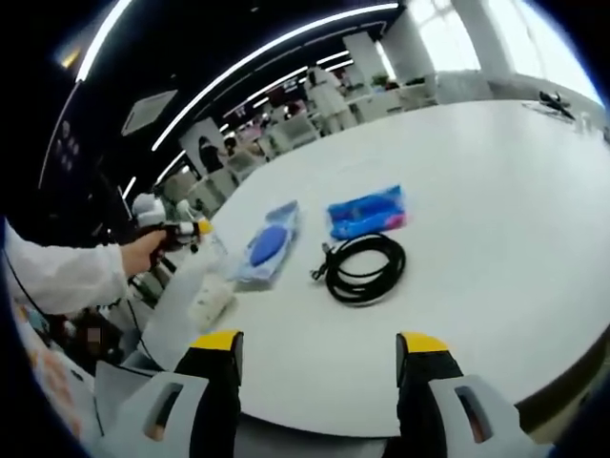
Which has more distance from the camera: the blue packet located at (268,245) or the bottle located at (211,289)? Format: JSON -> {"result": "blue packet"}
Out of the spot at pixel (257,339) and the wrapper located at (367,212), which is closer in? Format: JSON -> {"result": "spot at pixel (257,339)"}
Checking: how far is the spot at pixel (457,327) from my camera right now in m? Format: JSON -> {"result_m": 0.150}
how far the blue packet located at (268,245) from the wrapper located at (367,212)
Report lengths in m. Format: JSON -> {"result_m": 0.204}
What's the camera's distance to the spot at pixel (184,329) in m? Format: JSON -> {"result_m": 0.335}
